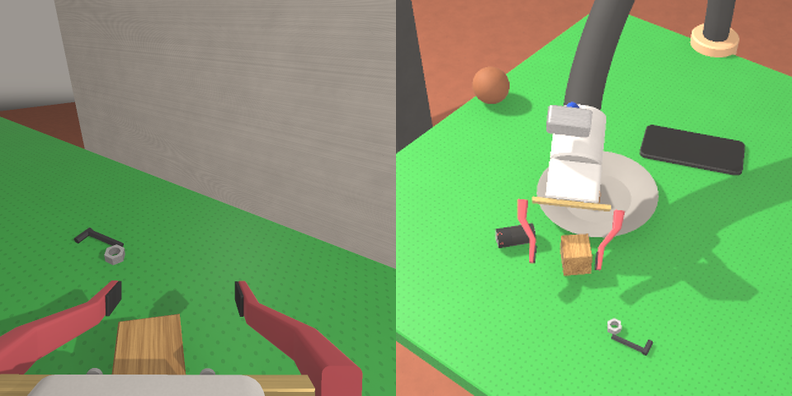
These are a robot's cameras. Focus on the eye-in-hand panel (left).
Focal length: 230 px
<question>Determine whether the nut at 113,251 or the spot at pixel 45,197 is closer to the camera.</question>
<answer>It looks like the nut at 113,251 is nearer.</answer>
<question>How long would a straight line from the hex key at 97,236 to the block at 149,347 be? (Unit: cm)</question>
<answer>Close to 14.2 centimetres.</answer>
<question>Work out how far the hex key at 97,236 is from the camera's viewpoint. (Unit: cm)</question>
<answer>Estimated at 23.6 centimetres.</answer>
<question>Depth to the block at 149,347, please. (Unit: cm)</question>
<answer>That's 12.3 centimetres.</answer>
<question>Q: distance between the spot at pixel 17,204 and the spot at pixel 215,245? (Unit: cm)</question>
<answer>It comes to 24.1 centimetres.</answer>
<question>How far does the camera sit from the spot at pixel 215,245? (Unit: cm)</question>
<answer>It's about 24.2 centimetres away.</answer>
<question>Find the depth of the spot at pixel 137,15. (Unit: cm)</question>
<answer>It's about 59.5 centimetres away.</answer>
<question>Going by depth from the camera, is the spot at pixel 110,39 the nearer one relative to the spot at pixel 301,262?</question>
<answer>no</answer>
